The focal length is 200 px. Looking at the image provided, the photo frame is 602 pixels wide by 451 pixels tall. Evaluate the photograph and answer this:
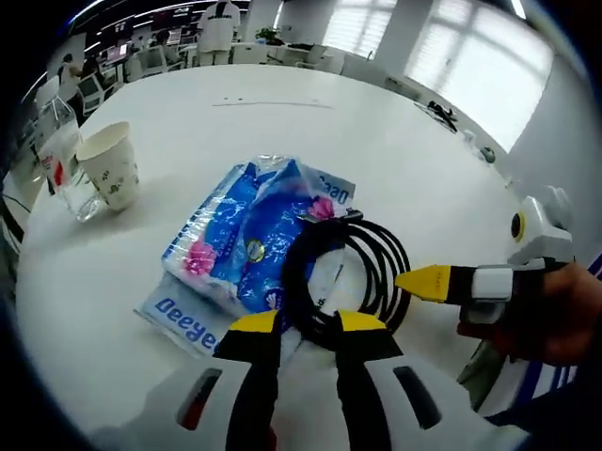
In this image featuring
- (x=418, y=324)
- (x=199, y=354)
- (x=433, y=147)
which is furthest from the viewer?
(x=433, y=147)

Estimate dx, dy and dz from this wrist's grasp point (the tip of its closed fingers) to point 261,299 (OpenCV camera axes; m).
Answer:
(-0.029, 0.001, 0.003)

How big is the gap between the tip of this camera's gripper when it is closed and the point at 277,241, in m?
0.054

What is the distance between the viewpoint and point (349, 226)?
0.179m

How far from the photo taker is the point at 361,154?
31.9 cm

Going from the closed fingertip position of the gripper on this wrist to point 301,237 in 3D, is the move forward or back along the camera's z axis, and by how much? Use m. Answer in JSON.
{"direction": "forward", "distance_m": 0.039}

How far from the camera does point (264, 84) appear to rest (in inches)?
18.86

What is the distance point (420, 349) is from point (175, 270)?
22.5 cm

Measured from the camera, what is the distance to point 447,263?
217mm

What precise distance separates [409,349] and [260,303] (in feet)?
0.473

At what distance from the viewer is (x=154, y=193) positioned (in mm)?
174

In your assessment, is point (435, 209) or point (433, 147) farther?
point (433, 147)

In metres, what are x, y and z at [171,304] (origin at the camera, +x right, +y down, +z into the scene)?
(-0.094, 0.056, 0.106)

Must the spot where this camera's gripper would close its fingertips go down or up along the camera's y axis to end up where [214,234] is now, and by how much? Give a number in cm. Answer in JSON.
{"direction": "up", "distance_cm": 4.3}

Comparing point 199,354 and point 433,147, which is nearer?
point 199,354

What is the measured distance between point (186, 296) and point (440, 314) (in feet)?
0.810

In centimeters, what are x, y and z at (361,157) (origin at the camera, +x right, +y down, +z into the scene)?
(9.1, -11.2, 31.2)

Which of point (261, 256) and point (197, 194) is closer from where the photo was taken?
point (261, 256)

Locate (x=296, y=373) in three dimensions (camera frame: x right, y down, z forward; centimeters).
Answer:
(-0.8, 11.0, 11.6)

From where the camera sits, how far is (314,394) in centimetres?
10.7

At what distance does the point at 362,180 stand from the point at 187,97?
1.480ft

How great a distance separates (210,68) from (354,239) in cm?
92.1

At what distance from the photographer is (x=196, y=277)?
0.117 m

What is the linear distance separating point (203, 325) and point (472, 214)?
49.3 cm

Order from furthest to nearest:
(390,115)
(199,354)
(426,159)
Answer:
1. (390,115)
2. (426,159)
3. (199,354)

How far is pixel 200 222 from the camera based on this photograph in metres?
0.145

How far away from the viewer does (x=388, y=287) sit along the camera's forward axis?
0.574 feet
